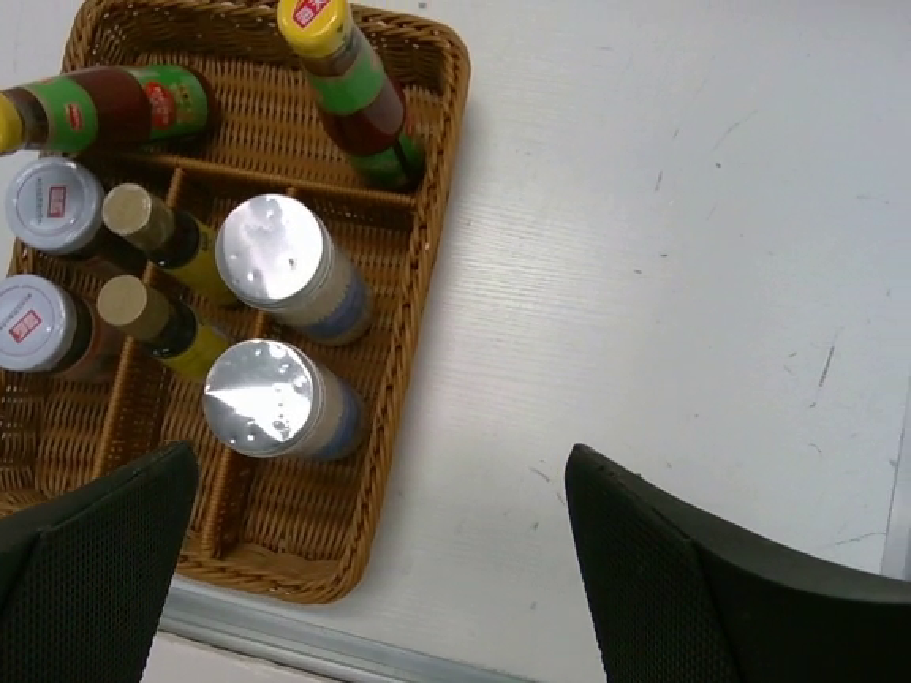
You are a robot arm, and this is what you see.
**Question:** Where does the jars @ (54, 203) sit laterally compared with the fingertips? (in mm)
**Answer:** 217 to the left

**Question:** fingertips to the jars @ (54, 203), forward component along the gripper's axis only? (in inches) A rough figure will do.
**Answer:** 10

